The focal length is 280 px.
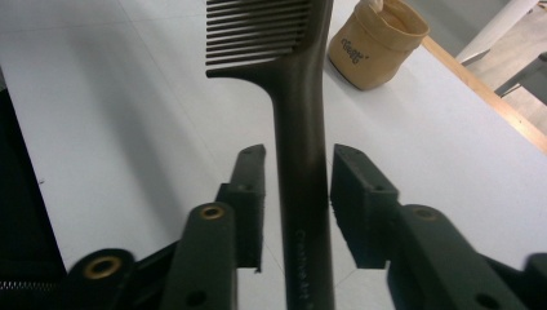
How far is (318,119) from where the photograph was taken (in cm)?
9.0

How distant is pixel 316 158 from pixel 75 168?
0.585 feet

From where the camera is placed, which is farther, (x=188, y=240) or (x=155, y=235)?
(x=155, y=235)

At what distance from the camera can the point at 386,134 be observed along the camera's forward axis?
29.9cm

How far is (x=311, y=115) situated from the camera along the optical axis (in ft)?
0.292

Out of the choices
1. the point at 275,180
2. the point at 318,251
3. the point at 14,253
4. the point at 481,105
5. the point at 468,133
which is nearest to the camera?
the point at 318,251

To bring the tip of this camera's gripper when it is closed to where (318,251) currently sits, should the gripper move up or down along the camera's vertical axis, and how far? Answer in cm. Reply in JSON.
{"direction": "down", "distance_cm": 2.3}

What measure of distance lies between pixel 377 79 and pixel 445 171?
0.399ft

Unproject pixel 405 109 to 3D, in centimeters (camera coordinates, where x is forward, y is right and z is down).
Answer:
(33.4, 15.8, -5.4)

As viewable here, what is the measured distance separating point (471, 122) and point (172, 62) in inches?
14.44

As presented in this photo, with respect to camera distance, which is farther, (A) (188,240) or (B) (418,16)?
(B) (418,16)

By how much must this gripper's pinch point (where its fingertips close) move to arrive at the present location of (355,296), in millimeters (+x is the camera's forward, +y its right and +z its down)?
(82, 49, 92)

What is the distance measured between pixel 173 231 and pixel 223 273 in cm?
14.7

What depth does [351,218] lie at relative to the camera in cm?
7.9

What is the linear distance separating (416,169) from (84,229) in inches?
11.19

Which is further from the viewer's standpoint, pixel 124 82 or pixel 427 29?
pixel 427 29

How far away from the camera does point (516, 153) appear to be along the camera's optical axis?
1.143 feet

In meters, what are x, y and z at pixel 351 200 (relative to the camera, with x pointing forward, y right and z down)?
(0.079, 0.022, 0.013)

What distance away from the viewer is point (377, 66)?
297 millimetres

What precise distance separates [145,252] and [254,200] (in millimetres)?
131

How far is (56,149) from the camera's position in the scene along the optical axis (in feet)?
0.630

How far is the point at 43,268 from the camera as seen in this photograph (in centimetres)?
15.7

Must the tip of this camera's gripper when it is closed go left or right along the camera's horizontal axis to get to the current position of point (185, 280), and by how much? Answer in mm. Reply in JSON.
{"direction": "left", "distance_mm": 25}

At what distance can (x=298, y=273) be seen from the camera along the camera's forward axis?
8.4 cm

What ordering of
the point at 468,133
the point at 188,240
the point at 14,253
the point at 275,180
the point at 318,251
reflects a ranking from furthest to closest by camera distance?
the point at 468,133 → the point at 275,180 → the point at 14,253 → the point at 318,251 → the point at 188,240

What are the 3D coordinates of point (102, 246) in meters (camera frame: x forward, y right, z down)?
(0.168, -0.103, 0.055)

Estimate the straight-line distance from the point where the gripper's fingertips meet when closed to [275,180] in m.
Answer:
0.118
